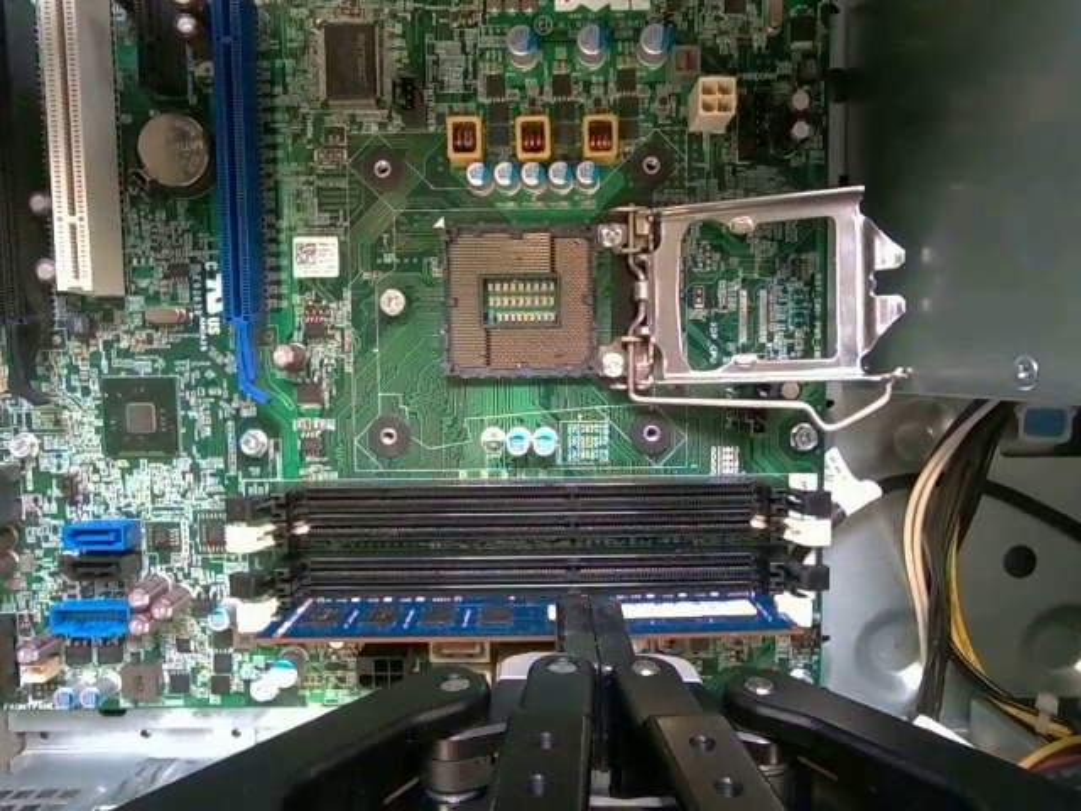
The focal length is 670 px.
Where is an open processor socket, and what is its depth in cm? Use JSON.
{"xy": [516, 303], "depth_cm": 18.8}
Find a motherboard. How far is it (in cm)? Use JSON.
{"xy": [357, 374], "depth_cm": 19.1}
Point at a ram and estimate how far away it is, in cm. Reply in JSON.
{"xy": [443, 617], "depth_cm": 17.0}
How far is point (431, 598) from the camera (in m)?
0.186
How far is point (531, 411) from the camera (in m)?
0.191
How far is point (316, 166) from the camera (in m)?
0.187
